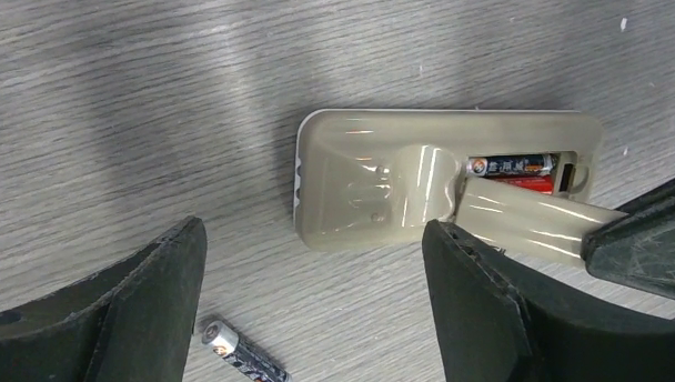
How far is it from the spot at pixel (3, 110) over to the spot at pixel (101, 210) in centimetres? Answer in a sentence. The distance of the spot at pixel (3, 110) from the spot at pixel (101, 210) is about 3.9 cm.
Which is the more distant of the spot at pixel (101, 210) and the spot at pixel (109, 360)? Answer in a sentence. Comparing the spot at pixel (109, 360) and the spot at pixel (101, 210), the more distant object is the spot at pixel (101, 210).
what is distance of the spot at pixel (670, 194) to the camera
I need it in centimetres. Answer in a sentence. Looking through the camera, the spot at pixel (670, 194) is about 15.4 cm away.
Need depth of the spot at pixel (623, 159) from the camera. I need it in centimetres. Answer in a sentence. Relative to the camera, the spot at pixel (623, 159) sits at a depth of 23.5 cm.
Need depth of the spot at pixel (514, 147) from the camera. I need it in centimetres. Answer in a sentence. The spot at pixel (514, 147) sits 17.9 cm from the camera.
